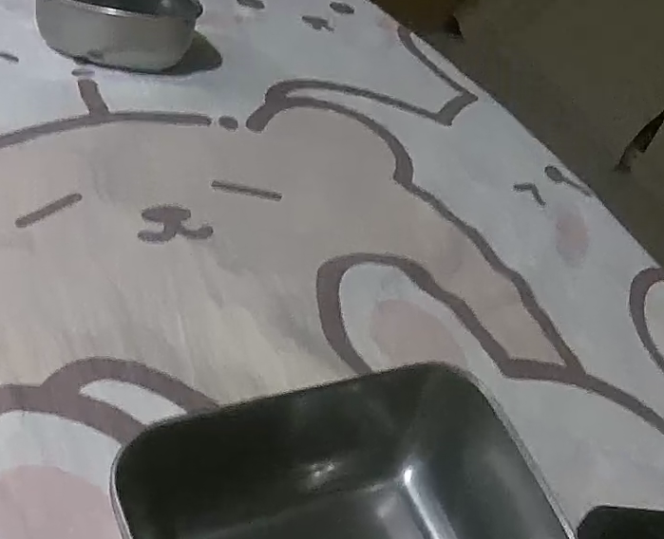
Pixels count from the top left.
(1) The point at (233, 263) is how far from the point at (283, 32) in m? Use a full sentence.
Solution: The point at (283, 32) and the point at (233, 263) are 0.275m apart.
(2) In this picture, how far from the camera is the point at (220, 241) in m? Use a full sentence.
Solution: Relative to the camera, the point at (220, 241) sits at a depth of 0.330m.
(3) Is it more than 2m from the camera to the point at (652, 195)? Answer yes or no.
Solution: Yes
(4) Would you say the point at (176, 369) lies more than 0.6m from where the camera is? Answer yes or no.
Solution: No
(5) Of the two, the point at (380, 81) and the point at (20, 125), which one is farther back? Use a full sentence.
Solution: For the point at (380, 81) versus the point at (20, 125), the deeper object is the point at (380, 81).
